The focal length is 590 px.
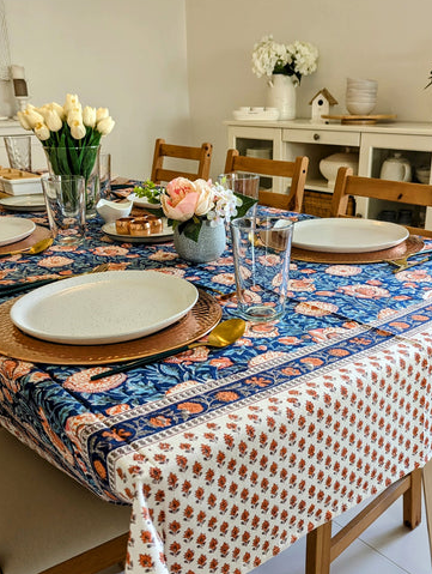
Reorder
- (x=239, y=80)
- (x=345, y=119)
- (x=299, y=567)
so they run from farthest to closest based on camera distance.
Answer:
(x=239, y=80) > (x=345, y=119) > (x=299, y=567)

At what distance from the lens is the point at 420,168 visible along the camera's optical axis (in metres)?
2.52

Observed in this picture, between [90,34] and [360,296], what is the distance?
330 cm

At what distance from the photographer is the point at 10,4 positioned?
3.39 metres

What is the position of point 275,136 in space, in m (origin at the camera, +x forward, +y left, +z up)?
(3.06, -0.31, 0.78)

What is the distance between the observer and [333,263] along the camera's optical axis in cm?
118

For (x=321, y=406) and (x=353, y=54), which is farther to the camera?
(x=353, y=54)

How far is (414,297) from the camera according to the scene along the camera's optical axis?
3.22ft

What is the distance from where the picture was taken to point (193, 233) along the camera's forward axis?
1.16m

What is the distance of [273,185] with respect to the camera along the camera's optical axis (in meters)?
3.15

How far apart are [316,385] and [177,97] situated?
12.4 ft

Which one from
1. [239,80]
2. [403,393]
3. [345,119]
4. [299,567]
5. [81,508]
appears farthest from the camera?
[239,80]

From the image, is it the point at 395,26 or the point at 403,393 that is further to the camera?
the point at 395,26

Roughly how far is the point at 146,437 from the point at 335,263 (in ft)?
2.23

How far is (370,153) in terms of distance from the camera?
2.60 meters

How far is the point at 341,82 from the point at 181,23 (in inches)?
58.0

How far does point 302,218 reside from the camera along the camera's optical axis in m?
1.54

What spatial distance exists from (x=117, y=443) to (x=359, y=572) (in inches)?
39.2

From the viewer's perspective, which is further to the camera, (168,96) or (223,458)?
(168,96)

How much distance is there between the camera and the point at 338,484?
75cm

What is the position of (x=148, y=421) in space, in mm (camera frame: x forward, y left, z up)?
(644, 73, -147)

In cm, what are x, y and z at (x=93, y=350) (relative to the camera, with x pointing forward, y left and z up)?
(80, 17, -9)

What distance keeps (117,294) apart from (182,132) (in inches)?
137
